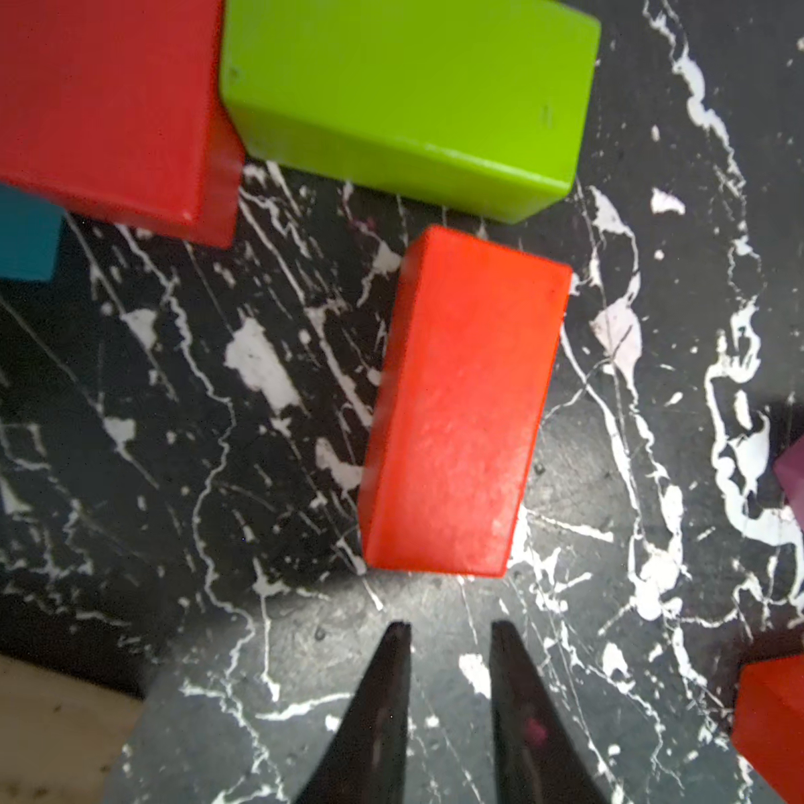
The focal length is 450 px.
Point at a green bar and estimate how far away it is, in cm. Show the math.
Position in the image: (421, 98)
Opposite edges: (219, 83), (585, 116)
Size in pixels = √((585 − 219)² + (116 − 83)²) = 367 px
Actual size ≈ 6.0 cm
Depth = focal length × actual size / size in pixels = 450 × 6.0 / 367 = 7.4 cm
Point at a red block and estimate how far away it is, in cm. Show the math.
Position in the image: (478, 311)
Opposite edges: (426, 570), (492, 244)
Size in pixels = √((492 − 426)² + (570 − 244)²) = 333 px
Actual size ≈ 5.6 cm
Depth = focal length × actual size / size in pixels = 450 × 5.6 / 333 = 7.6 cm
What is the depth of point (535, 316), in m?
0.081
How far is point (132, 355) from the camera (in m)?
0.092
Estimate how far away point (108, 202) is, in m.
0.064
